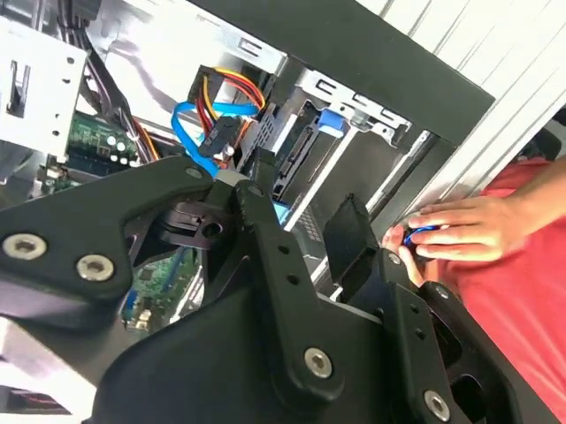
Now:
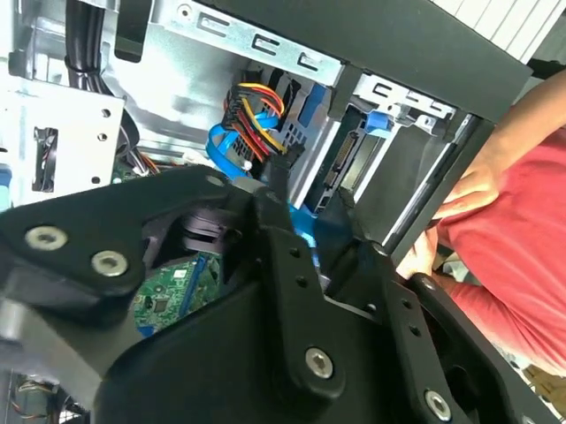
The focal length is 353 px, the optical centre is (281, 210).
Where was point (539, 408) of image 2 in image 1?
on the gripper
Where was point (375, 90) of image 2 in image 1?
[318, 86]
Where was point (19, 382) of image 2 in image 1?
hidden
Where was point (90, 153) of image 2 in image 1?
[55, 91]
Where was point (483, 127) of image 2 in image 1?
[441, 146]
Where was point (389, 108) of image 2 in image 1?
[341, 109]
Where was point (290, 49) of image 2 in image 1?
[231, 33]
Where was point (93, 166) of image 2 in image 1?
[56, 103]
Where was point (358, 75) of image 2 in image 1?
[300, 68]
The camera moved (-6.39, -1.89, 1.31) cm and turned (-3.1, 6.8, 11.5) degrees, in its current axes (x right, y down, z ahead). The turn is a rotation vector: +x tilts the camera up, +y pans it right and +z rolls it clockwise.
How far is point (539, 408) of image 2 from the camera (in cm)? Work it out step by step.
Match in image 1: it moves with the camera, so can't triangulate
Depth by eye ≈ 8.0 cm
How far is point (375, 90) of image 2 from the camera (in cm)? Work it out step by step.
Match in image 1: (318, 86)
Lens distortion: small
Without the rotation = (318, 86) rotated by (3.1, -6.8, -11.5) degrees = (249, 64)
Disparity in x = 249 − 375 = -126 px
Pixels from centre = 249 − 281 = -32 px
Depth = (focal length × move right − pixels from centre × move ahead) / disparity = (353 × (-6.39) − (-32) × 1.31) / (-126) = (-2255.67 − (-41.92)) / (-126) = -2213.75 / (-126) = 17.6 cm
